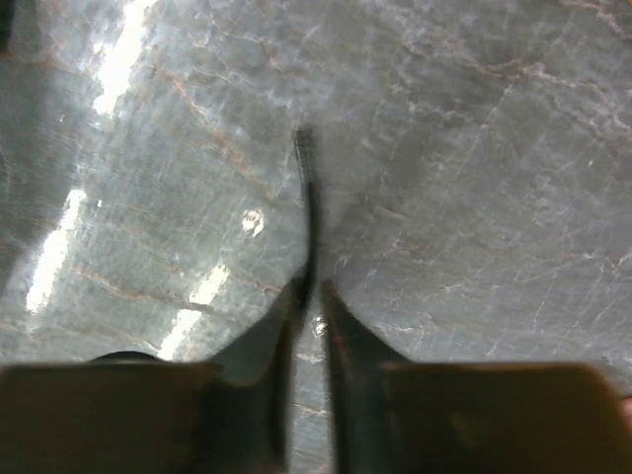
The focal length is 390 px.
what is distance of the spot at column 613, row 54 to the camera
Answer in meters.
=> ~0.102 m
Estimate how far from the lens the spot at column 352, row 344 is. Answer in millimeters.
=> ~88 mm
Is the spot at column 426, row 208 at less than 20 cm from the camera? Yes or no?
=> yes
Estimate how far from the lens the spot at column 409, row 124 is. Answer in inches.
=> ~4.5 in
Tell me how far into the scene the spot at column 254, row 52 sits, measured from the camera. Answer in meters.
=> ~0.105 m
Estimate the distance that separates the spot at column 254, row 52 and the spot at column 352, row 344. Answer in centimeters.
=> ~8.1 cm
